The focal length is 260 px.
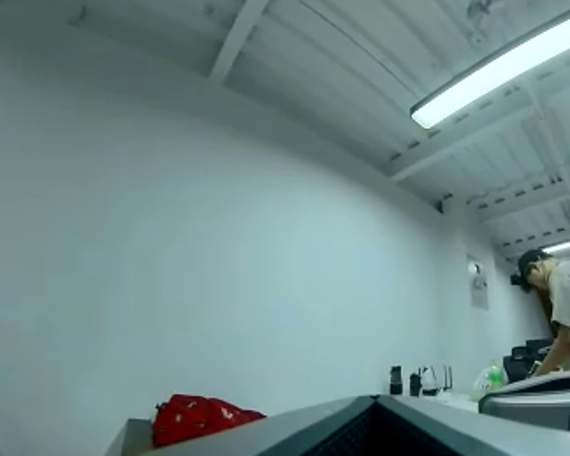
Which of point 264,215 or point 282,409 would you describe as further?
point 264,215

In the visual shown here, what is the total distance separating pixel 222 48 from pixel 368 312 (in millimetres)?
1940

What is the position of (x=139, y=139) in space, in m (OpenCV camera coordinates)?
(-0.769, -0.467, 1.393)

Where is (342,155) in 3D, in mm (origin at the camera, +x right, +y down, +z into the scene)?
(441, -593, 2119)

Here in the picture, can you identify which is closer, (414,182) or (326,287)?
(326,287)

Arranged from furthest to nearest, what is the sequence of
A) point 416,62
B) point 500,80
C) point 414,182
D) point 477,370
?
1. point 414,182
2. point 477,370
3. point 416,62
4. point 500,80

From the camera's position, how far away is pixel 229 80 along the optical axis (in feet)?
5.916

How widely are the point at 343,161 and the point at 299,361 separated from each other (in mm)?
1529

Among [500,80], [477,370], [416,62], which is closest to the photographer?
[500,80]

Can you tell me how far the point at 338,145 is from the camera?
213.5 centimetres

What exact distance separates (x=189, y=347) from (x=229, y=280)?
382mm

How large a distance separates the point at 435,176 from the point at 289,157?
1.606 m

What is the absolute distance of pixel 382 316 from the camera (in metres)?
1.778

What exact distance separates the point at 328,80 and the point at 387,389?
225.6 cm

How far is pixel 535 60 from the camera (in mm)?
865

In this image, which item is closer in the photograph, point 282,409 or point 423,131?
point 282,409

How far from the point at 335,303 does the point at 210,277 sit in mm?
780

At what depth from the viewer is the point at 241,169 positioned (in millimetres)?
1628

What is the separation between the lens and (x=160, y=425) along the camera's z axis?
0.809 metres

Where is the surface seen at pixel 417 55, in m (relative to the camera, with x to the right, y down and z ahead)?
(0.769, -1.152, 1.455)

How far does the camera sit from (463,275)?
2.189 meters

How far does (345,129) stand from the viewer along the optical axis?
215.3 cm

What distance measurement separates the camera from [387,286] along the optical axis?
1.896 metres
